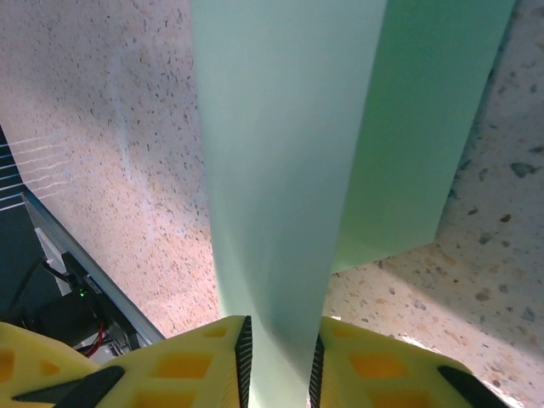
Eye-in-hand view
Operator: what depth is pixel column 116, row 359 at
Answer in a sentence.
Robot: Pixel column 116, row 359 has a depth from the camera of 6.5cm.
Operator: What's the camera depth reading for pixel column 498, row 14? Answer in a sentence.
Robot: Along the camera's viewing axis, pixel column 498, row 14 is 6.2cm out.
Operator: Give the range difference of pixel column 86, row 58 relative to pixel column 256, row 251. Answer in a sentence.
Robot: From the camera, pixel column 86, row 58 is more distant than pixel column 256, row 251 by 9.2cm.
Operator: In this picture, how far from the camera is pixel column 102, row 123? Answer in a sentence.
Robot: The estimated depth of pixel column 102, row 123 from the camera is 21.7cm.
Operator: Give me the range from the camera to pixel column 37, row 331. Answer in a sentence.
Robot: From the viewpoint of this photo, pixel column 37, row 331 is 37.4cm away.
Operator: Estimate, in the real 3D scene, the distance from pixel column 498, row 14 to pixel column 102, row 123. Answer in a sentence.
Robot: distance from pixel column 498, row 14 to pixel column 102, row 123 is roughly 22.0cm
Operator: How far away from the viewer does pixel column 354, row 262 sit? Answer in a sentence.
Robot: The distance between the camera and pixel column 354, row 262 comes out to 10.2cm.
